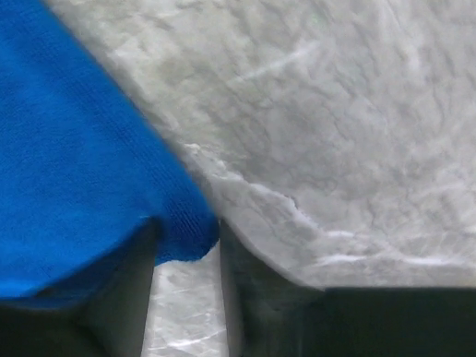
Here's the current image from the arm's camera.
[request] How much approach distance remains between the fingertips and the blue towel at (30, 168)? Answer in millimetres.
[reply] Approximately 10 millimetres.
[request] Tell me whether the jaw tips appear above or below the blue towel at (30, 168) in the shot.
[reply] In the shot, the jaw tips are below the blue towel at (30, 168).
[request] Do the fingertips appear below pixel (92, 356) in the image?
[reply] No.
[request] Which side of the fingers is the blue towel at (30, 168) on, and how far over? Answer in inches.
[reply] From here, 2.3 inches left.
